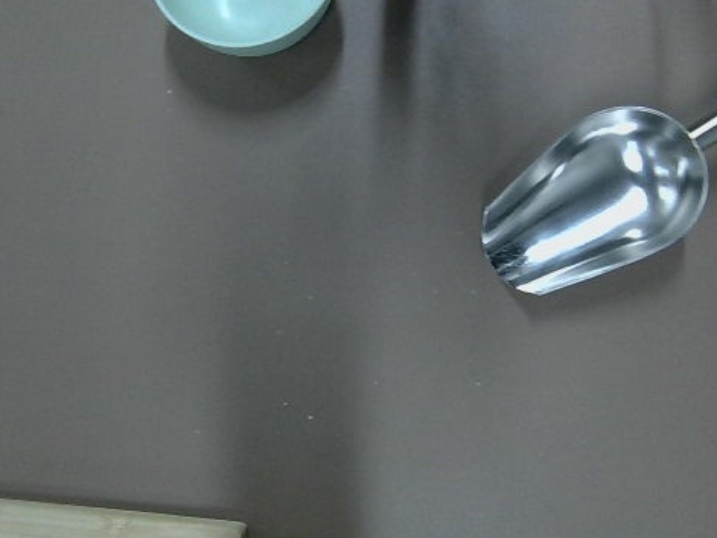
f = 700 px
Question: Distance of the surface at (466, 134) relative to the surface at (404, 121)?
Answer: 4.6 centimetres.

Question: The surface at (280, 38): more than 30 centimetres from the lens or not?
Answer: Yes.

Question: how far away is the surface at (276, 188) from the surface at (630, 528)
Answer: 33.5 centimetres.

